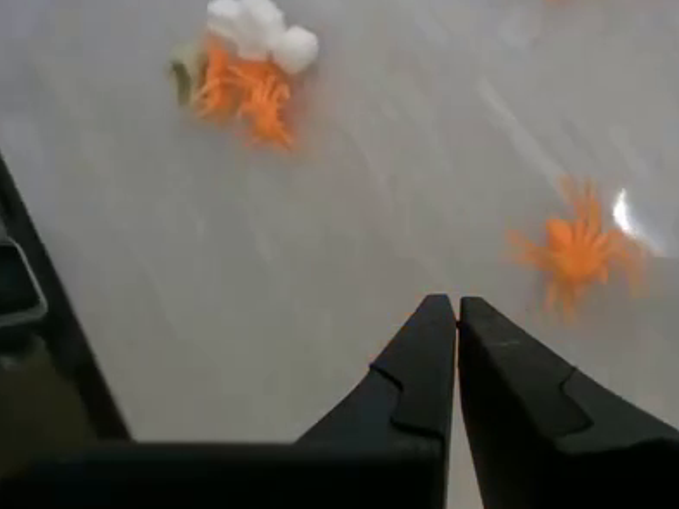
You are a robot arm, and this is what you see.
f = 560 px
depth check: the orange spider-like trinket seen at (577, 249) beyond point (42, 351)?
1) No
2) Yes
1) No
How far away does point (460, 35) sit from the point where this was shot?
1) 14.8 cm
2) 8.8 cm
3) 5.2 cm
1) 14.8 cm
How far does point (505, 6) sit from point (228, 182)?
1) 18.0 cm
2) 11.1 cm
2) 11.1 cm
Determine whether point (565, 268) is located at a distance greater than 7 cm from the camera.
1) No
2) Yes
2) Yes
How far away from the viewer does point (228, 182) sit?
1) 20.4 cm
2) 12.3 cm
1) 20.4 cm
